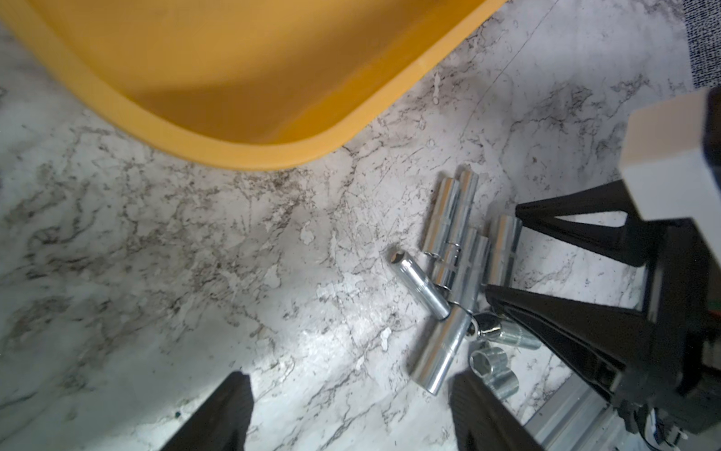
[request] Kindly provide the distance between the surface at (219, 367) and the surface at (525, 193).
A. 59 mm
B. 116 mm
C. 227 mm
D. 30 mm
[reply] C.
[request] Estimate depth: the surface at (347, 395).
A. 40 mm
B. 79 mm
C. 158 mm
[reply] C.
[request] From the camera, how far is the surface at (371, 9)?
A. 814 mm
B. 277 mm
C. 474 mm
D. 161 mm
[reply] D.
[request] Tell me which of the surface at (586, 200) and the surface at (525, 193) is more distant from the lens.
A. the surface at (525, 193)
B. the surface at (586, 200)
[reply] A.
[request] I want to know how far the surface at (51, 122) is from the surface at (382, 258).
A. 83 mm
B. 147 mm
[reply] B.
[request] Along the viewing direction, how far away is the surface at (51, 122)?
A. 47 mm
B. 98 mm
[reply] B.
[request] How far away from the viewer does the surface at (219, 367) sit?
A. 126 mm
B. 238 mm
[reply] A.
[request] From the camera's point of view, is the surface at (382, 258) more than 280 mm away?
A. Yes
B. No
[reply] B.
